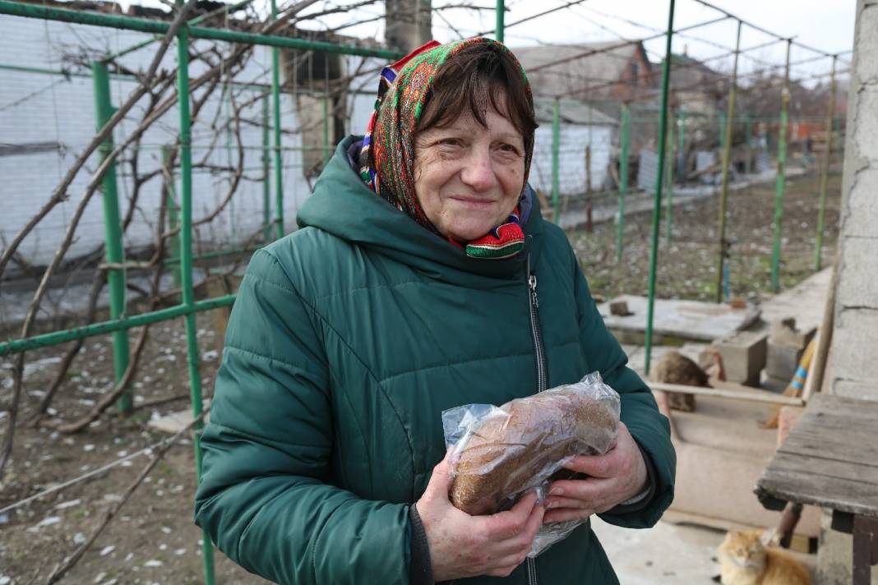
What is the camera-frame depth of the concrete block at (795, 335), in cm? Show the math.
Edges: (772, 326), (813, 336)
Physical size across the line of sight ≈ 33.3 cm
Size in pixels = √((813 − 772)² + (336 − 326)²) = 42 px
Focal length ≈ 740 px
Depth = focal length × physical size ÷ size in pixels = 740 × 33.3 ÷ 42 = 586.7 cm
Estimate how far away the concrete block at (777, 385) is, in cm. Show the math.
Edges: (760, 383), (788, 385)
Physical size across the line of sight ≈ 21.6 cm
Size in pixels = √((788 − 760)² + (385 − 383)²) = 28 px
Depth = focal length × physical size ÷ size in pixels = 740 × 21.6 ÷ 28 = 570.9 cm
